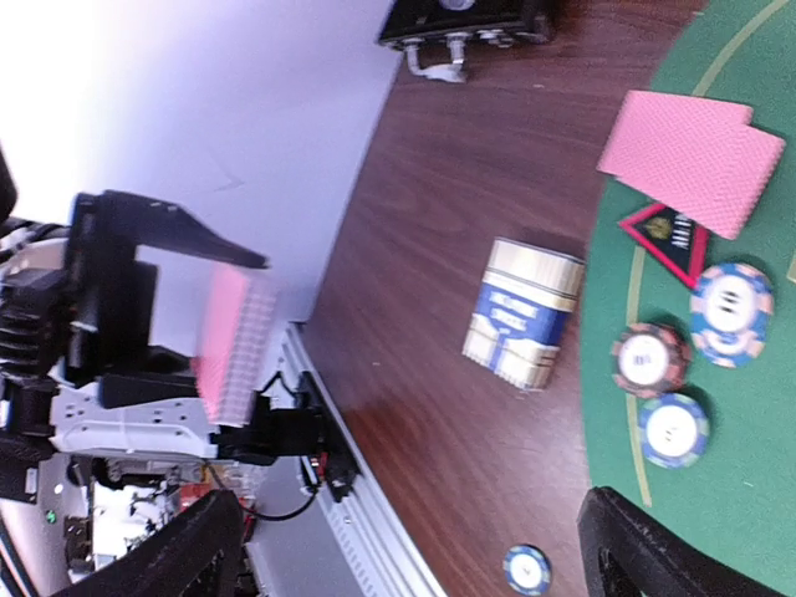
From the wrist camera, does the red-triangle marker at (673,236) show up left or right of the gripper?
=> right
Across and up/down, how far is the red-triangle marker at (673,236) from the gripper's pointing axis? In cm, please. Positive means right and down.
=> 14.3, -3.8
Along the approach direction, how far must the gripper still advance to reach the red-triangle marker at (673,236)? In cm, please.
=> 12.9
